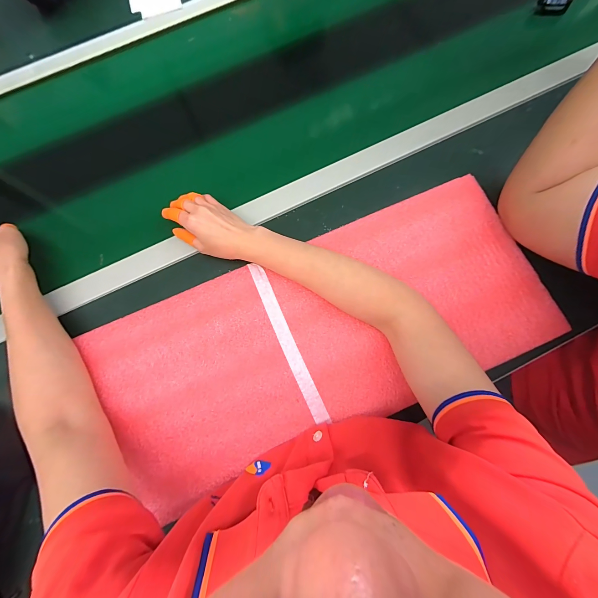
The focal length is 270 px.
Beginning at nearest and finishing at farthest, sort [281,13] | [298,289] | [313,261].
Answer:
1. [313,261]
2. [298,289]
3. [281,13]

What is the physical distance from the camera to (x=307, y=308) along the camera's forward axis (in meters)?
0.374

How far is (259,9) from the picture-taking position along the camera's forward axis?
0.520m

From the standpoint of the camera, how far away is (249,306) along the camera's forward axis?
14.74 inches

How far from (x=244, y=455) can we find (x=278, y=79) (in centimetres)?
69.2

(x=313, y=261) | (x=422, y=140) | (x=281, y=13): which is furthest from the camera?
(x=281, y=13)

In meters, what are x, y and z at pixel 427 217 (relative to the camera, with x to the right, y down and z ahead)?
(0.189, -0.120, 0.399)

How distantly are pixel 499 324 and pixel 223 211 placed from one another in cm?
40.6

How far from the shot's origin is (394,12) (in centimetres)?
52.1

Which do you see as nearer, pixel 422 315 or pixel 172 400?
pixel 422 315

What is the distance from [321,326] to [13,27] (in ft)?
3.019

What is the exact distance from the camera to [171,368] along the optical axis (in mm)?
360

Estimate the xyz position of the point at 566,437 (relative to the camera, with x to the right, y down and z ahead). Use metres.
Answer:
(0.498, 0.258, 0.505)

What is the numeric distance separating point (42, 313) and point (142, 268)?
129 millimetres

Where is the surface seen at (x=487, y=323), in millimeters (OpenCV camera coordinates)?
(253, 33, 365)

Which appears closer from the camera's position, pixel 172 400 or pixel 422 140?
pixel 172 400

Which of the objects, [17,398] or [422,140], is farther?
[422,140]

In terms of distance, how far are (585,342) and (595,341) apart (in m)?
0.015

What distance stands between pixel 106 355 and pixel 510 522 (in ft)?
1.431

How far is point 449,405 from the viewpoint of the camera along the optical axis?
9.62 inches

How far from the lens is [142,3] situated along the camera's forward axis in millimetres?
527

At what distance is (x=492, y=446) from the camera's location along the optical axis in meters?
0.205

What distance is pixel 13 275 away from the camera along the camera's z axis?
34.5 cm
